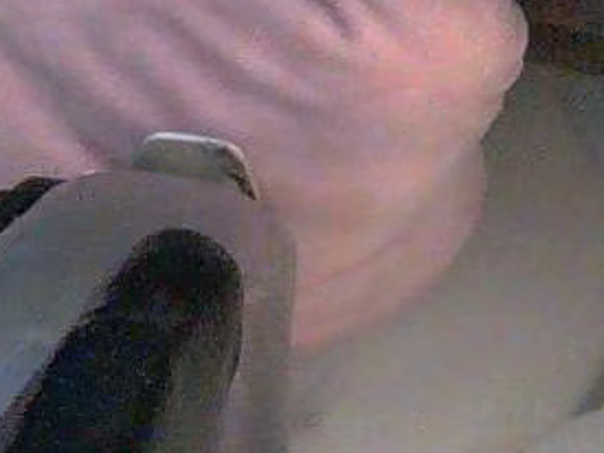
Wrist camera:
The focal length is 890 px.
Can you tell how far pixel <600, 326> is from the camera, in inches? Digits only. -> 21.8
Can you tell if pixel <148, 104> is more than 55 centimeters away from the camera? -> no
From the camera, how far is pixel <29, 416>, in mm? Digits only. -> 67
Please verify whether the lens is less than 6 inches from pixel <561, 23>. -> no
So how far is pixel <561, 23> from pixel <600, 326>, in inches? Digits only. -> 13.8
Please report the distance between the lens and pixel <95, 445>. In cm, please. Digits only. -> 6.4
